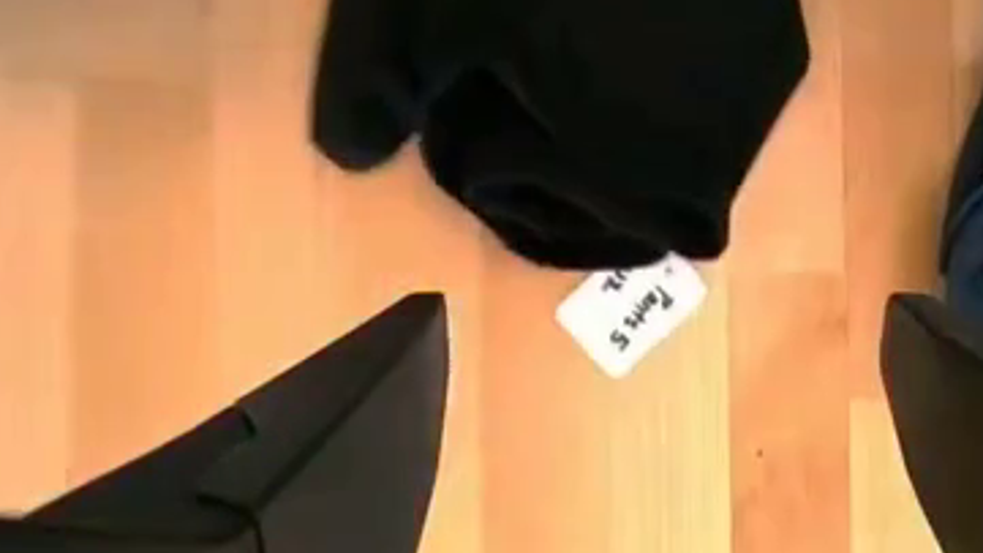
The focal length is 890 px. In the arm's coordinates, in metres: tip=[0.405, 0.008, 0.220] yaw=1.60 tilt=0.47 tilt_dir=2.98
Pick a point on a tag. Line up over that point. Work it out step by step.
Tag: pixel (630, 311)
Where the gripper would land: (558, 308)
Offset right in the image ≈ 0.028 m
Offset up in the image ≈ -0.001 m
Image right, in the arm's axes = (cos(yaw), sin(yaw)) = (cos(1.60), sin(1.60)) = (-0.029, 1.000)
Image up, in the arm's axes = (-sin(yaw), cos(yaw)) = (-1.000, -0.029)
Move = offset right × image right + offset up × image up = 0.028 × (-0.029, 1.000) + (-0.001) × (-1.000, -0.029) = (0.000, 0.028) m
New position = tip + move = (0.405, 0.008) + (0.000, 0.028) = (0.405, 0.036) m
Length of the move = √(0.000² + 0.028²) = 0.028 m
Lined up before the move (within 0.02 m)? 0.028 ≥ 0.02, so no
